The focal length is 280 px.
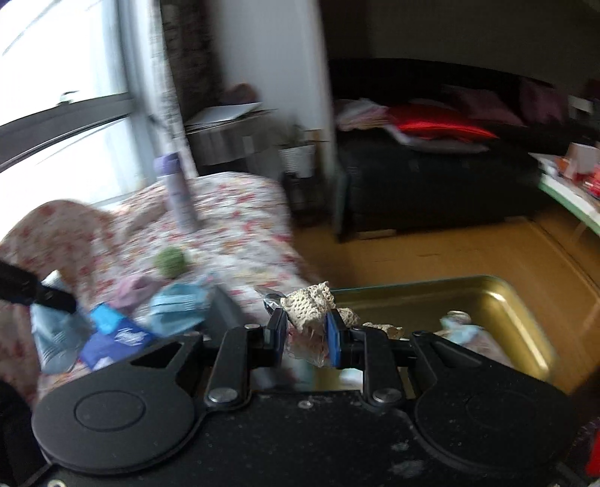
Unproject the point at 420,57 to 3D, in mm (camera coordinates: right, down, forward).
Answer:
(1004, -1688, 1924)

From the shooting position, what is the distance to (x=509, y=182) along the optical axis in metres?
0.980

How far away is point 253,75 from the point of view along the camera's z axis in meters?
1.088

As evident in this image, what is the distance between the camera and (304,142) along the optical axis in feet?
3.954

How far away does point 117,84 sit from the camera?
1.008 m

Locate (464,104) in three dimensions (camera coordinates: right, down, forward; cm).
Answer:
(121.5, -110.6, 170.7)

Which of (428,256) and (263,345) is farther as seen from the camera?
(428,256)

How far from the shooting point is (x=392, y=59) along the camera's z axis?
191.5cm

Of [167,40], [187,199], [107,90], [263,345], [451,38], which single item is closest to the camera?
[263,345]

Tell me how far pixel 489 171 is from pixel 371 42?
171.2 centimetres

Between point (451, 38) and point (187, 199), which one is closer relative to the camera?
point (187, 199)

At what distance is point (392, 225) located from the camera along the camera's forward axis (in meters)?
1.141

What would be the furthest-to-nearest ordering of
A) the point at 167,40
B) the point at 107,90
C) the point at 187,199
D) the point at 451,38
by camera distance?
1. the point at 451,38
2. the point at 107,90
3. the point at 167,40
4. the point at 187,199

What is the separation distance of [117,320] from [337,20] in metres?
2.540

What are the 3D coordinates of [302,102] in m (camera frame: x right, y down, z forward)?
(-0.024, -0.668, 1.165)

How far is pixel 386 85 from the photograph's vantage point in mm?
1994

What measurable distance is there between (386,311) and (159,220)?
24.20 inches

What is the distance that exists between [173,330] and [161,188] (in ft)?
2.056

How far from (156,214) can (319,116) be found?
0.858m

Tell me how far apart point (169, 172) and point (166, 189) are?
41mm

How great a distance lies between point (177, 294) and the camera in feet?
1.137

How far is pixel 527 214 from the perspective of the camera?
3.659 feet

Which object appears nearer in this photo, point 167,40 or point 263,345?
point 263,345
